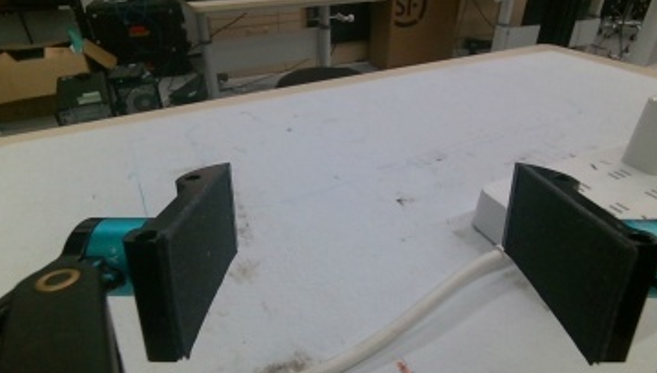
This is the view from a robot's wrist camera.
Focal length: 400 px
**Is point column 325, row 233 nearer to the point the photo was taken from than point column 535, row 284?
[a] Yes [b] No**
b

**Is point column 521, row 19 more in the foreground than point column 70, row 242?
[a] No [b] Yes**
a

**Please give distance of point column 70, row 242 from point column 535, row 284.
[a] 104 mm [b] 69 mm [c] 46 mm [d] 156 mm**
a

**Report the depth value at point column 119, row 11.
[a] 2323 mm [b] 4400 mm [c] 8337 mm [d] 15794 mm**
a

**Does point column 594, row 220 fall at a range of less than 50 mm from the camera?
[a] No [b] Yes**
a

